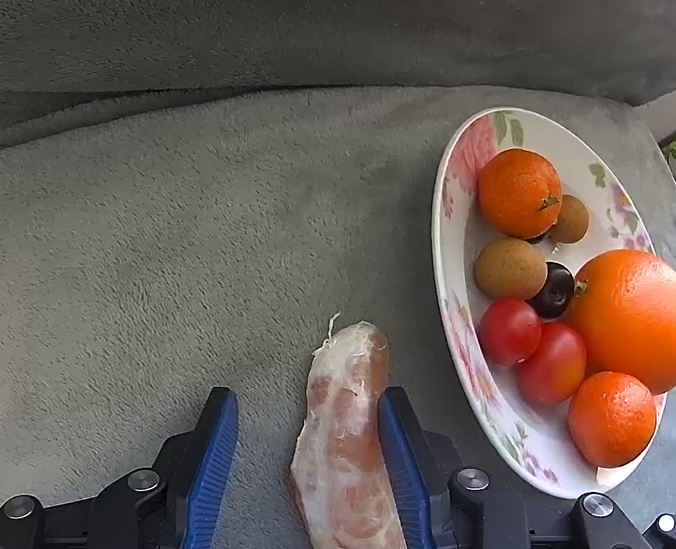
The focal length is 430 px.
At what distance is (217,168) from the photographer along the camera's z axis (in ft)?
0.492

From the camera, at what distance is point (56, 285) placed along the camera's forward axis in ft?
0.380

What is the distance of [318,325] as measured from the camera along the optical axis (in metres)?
0.146

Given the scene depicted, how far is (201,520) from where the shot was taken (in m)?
0.073

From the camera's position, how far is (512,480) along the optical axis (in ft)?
0.520

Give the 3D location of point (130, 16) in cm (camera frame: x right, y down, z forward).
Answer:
(-6.0, -7.8, 10.1)

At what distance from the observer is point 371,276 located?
16.0 cm

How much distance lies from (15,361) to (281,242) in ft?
0.326

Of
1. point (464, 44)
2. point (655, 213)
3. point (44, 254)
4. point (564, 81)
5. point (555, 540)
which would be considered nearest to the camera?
point (555, 540)

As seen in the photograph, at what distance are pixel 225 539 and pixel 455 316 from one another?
0.102 meters

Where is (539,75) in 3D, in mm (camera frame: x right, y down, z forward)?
(138, -135, 248)

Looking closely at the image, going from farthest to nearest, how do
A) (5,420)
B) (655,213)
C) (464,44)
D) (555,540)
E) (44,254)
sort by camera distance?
1. (655,213)
2. (464,44)
3. (44,254)
4. (5,420)
5. (555,540)

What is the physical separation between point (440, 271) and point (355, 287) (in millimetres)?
35

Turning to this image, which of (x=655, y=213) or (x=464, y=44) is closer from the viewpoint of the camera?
(x=464, y=44)

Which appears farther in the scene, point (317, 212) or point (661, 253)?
point (661, 253)

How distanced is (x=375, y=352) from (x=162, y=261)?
7.5 cm

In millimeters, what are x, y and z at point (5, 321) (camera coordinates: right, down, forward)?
(-104, 14, 105)

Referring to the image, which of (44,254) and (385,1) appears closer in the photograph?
(44,254)

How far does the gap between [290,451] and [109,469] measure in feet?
0.189

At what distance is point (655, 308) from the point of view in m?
0.146

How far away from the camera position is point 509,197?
0.157m

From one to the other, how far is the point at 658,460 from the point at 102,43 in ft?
1.166

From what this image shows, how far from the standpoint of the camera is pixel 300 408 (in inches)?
5.32
